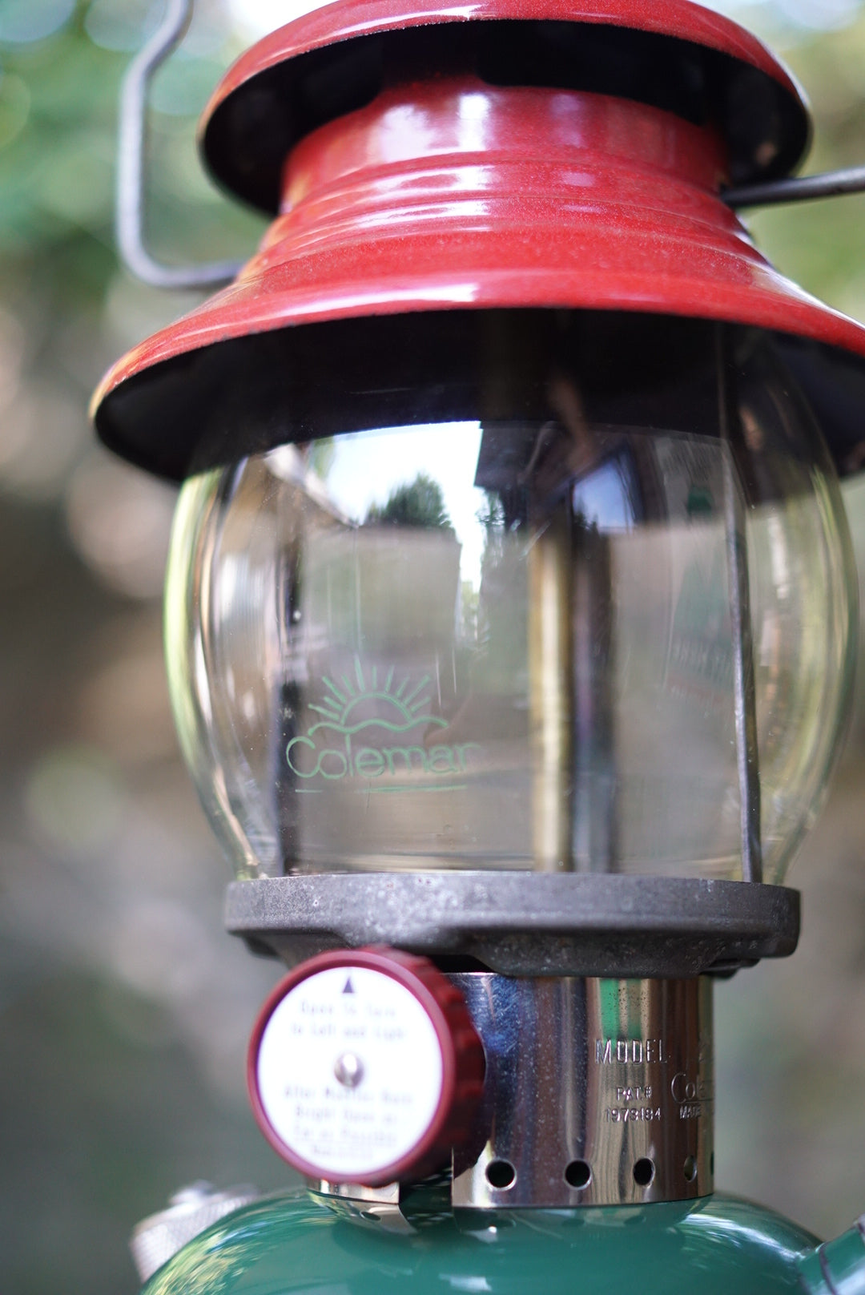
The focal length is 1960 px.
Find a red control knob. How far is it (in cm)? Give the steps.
Location: (364, 1066)
Edge pixels: (351, 1180), (380, 950)
Apparent size = sqrt((380 - 351)^2 + (1180 - 950)^2) = 232 px
Actual size ≈ 3.7 cm
Distance from the camera = focal length * actual size / apparent size = 1960 * 3.7 / 232 = 31.3 cm
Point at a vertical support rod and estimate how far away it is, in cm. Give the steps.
Location: (739, 627)
Edge pixels: (720, 324), (755, 880)
Apparent size = sqrt((755 - 720)^2 + (880 - 324)^2) = 557 px
Actual size ≈ 9.9 cm
Distance from the camera = focal length * actual size / apparent size = 1960 * 9.9 / 557 = 34.8 cm
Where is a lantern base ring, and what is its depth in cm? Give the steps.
Location: (525, 918)
Edge pixels: (226, 910), (797, 930)
Apparent size = sqrt((797 - 226)^2 + (930 - 910)^2) = 571 px
Actual size ≈ 9.5 cm
Distance from the camera = focal length * actual size / apparent size = 1960 * 9.5 / 571 = 32.6 cm
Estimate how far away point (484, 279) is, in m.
0.306
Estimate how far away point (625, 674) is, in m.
0.351
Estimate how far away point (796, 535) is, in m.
0.371
